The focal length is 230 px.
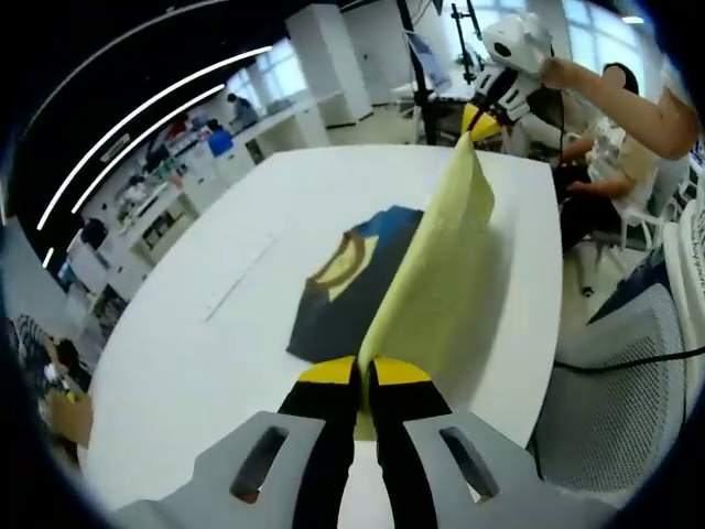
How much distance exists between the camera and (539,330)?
0.750 ft

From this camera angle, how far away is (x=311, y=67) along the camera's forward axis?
2.96m

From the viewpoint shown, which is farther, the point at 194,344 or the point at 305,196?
the point at 305,196

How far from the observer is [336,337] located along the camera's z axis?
1.024 ft

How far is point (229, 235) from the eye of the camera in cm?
60.9

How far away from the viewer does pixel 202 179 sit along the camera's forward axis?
5.784 ft

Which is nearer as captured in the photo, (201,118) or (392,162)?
(392,162)

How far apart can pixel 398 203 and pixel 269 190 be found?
1.584 feet

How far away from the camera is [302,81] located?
3.54 meters

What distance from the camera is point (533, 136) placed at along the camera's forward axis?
1.16 m

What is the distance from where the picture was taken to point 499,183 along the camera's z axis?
0.44 metres

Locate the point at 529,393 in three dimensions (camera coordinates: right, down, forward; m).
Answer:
(0.191, 0.153, 0.184)

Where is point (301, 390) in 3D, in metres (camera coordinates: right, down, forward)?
(-0.024, 0.051, 0.080)

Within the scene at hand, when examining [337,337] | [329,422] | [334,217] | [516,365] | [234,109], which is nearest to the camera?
[329,422]

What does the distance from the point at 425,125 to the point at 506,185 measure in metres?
0.49

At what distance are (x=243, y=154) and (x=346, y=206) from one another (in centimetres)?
214.5

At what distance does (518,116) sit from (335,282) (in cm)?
36.1

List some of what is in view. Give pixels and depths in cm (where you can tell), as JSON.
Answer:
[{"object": "yellow garment", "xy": [441, 276]}, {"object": "white worktop", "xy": [198, 386], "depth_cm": 30.8}, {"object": "dark template", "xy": [342, 292], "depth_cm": 36.3}]
